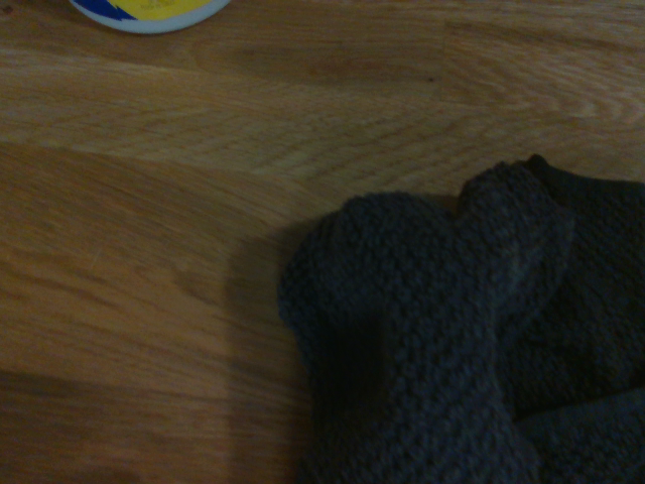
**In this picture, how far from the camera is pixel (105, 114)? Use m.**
Around 0.300 m.

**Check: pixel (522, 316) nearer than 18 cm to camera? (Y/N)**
N.

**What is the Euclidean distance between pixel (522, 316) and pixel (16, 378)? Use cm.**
It's about 20.7 cm.

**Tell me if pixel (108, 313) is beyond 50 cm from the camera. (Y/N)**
N.

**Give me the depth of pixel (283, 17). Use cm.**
The depth is 32.2 cm.

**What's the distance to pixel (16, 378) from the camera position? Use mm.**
Around 256 mm.

